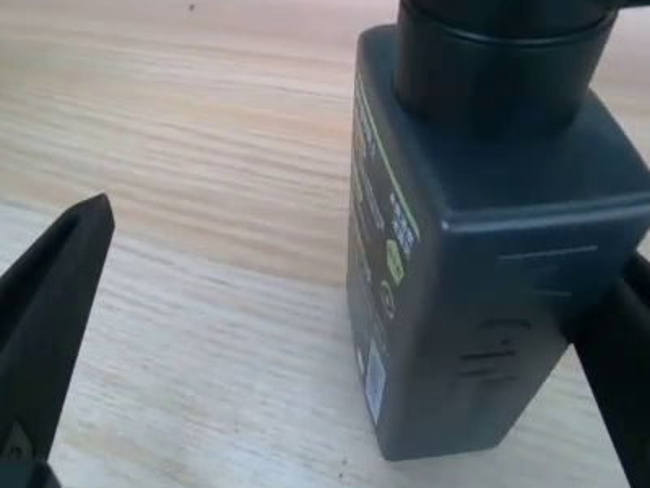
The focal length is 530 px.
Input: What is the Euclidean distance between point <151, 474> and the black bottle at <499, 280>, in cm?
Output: That's roughly 12.0 centimeters.
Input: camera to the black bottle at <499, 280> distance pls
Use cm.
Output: Estimated at 8.4 centimeters.
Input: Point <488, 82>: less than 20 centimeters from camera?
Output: yes
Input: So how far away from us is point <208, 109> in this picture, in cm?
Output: Close to 26.6 centimeters.
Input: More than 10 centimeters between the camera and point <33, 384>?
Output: no
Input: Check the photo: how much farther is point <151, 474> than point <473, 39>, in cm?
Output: Around 8.2 centimeters, I think.
